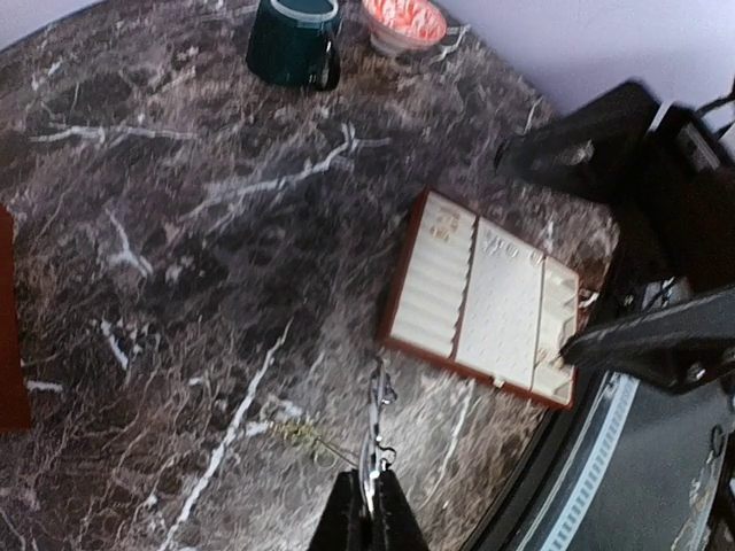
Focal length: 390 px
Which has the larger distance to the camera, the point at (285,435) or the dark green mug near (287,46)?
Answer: the dark green mug near (287,46)
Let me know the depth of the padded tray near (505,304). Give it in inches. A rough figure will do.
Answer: 14in
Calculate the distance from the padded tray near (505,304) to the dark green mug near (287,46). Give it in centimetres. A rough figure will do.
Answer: 32cm
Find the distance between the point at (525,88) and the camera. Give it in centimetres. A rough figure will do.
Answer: 55cm
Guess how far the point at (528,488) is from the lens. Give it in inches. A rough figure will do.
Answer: 12in
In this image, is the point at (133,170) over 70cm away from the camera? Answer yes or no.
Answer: no
